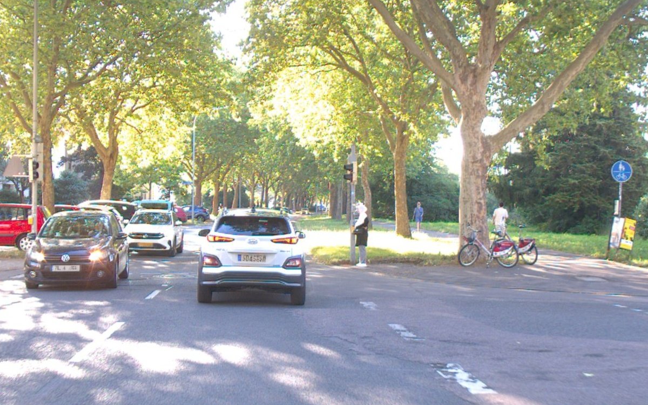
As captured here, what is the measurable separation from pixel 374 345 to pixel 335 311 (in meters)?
3.52

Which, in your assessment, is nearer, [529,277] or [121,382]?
[121,382]

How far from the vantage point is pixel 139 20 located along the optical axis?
3697 centimetres

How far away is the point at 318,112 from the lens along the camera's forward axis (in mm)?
50631

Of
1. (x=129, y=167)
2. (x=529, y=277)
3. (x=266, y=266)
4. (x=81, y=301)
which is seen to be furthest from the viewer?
(x=129, y=167)

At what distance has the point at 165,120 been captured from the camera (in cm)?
4901

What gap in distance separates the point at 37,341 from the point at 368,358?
154 inches

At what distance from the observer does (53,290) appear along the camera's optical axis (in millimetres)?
16477

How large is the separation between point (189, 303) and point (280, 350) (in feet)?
15.9

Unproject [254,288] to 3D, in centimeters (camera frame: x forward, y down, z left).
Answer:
(1372, 129, 110)

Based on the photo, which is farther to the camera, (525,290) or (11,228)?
(11,228)

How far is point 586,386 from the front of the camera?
8.08 meters

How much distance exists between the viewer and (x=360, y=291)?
1738 centimetres

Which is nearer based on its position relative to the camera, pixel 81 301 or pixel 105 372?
pixel 105 372

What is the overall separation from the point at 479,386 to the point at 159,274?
14.2m

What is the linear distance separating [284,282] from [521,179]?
50383mm

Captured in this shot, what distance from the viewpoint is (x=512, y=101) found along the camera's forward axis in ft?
116

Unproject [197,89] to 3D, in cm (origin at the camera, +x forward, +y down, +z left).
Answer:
(4216, -526, 618)

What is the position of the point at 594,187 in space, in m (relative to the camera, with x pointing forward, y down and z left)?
(57.20, -0.89, -17.31)

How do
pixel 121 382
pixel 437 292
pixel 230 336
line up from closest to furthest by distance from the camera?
pixel 121 382 < pixel 230 336 < pixel 437 292

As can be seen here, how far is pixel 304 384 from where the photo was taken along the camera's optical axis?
8.01m

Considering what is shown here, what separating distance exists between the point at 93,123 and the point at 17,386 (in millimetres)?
34706

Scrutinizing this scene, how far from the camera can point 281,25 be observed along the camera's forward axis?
35088mm
